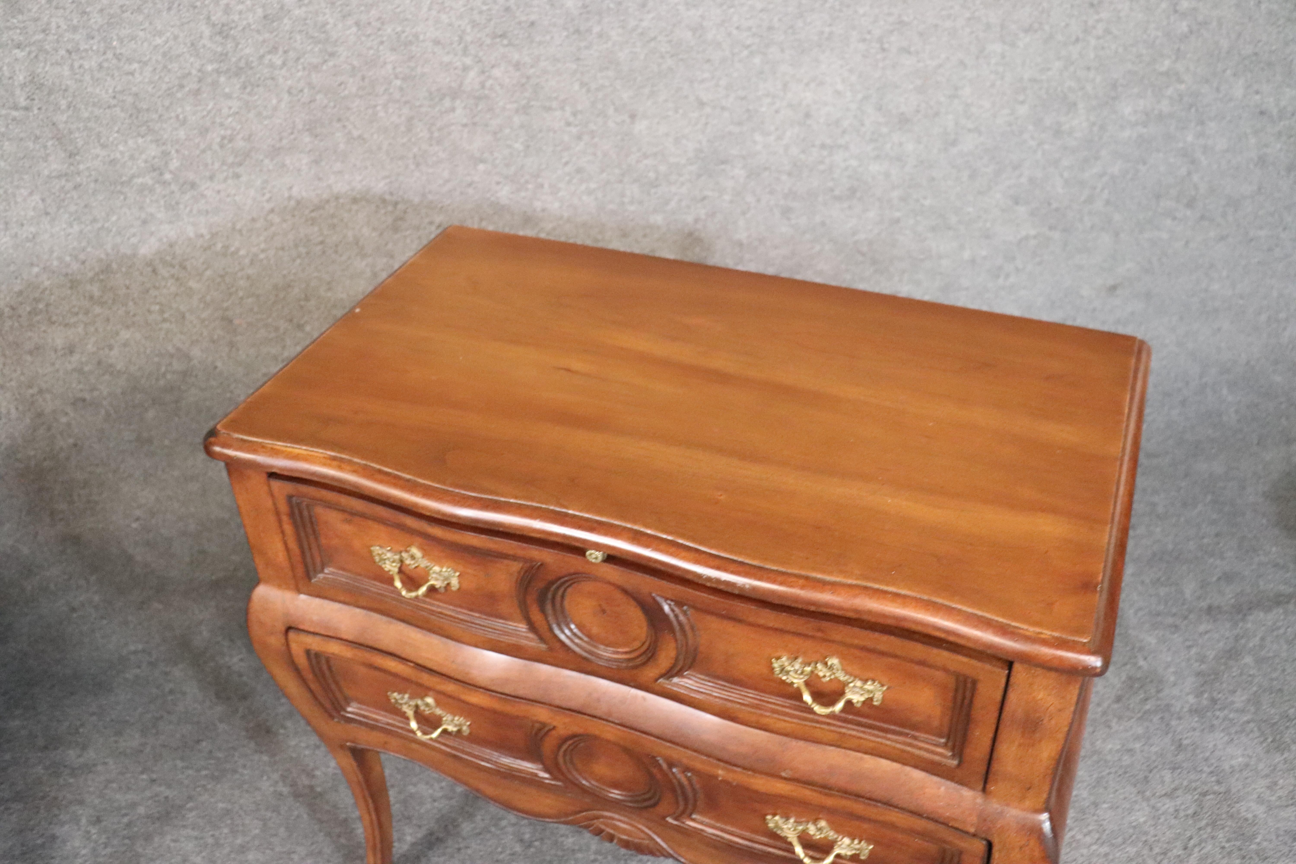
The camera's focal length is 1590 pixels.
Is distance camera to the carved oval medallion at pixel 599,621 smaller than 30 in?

no

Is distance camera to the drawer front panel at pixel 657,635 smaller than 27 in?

no

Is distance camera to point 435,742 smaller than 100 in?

yes

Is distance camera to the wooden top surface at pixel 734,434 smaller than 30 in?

no

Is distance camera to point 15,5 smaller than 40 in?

no

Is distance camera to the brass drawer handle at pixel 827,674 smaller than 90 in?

yes

